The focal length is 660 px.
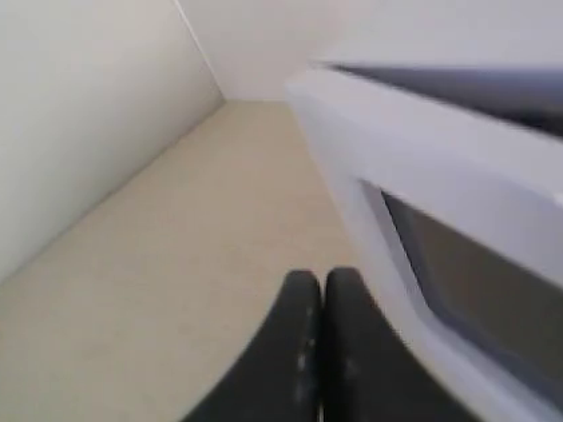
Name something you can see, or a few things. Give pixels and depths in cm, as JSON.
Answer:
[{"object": "white wall", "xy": [35, 48], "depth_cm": 89.1}]

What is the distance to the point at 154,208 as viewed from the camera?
91.7 cm

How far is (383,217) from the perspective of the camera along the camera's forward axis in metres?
0.45

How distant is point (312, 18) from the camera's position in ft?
2.75

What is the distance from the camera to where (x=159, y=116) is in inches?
40.86

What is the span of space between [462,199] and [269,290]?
1.271 feet

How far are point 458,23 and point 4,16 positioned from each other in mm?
662

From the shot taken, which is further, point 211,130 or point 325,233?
point 211,130

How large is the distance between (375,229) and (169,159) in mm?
620

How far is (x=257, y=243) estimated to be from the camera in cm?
75.2

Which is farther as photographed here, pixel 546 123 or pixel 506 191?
pixel 546 123

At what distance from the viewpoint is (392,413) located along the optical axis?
75 mm

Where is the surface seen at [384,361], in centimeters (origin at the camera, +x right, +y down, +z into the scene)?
(1.3, 1.9, 8.7)

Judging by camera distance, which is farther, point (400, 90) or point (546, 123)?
point (400, 90)

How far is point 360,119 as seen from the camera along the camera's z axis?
1.230 ft

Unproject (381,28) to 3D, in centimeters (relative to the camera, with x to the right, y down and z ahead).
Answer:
(7.1, -12.9, 45.3)

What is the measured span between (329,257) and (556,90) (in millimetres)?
386

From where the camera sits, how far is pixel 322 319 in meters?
0.10
